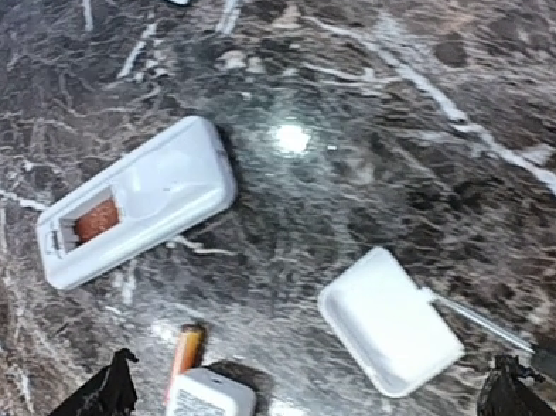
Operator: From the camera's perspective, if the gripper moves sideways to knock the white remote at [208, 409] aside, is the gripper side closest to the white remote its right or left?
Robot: left
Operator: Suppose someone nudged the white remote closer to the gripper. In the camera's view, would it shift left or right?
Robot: right
